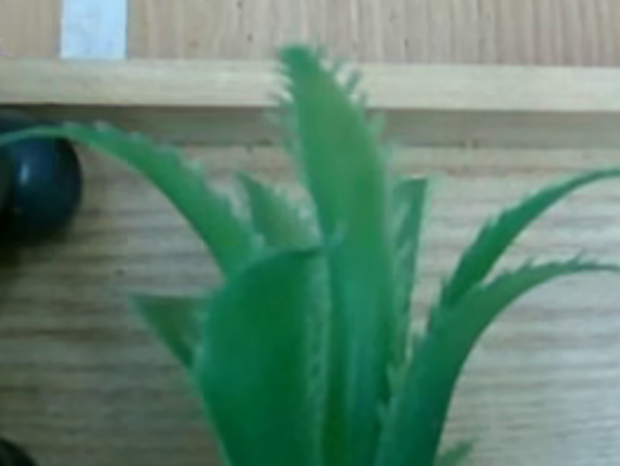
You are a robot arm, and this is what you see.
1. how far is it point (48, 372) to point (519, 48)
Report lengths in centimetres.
10.7
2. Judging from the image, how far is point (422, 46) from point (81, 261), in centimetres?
7.7
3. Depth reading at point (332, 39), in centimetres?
18.7
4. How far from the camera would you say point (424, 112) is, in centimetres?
15.7
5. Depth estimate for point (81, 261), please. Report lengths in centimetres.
16.5
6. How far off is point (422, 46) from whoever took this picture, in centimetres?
18.5
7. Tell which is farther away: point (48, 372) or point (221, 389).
point (48, 372)
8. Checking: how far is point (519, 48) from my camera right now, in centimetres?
18.4
